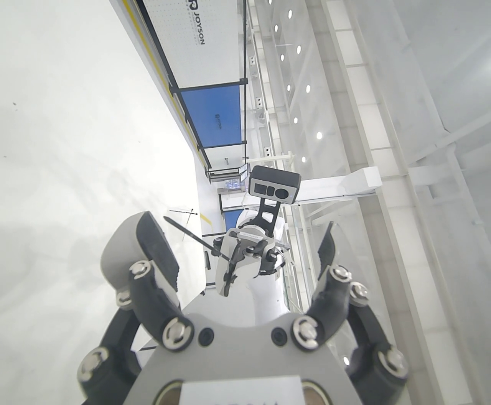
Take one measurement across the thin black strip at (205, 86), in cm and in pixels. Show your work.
Physical span ≈ 86.0 cm
Opposite edges: (180, 91), (246, 80)
Apparent span = √((246 - 180)² + (91 - 80)²) = 67 px
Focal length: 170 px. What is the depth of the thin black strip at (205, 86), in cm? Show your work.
Distance = focal length × physical span / apparent span = 170 × 86.0 / 67 = 218.2 cm
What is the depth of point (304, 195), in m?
3.68
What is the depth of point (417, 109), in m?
2.78
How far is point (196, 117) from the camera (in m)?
2.63
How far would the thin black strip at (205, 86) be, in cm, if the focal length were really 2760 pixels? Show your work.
Distance = focal length × physical span / apparent span = 2760 × 86.0 / 67 = 3542.7 cm
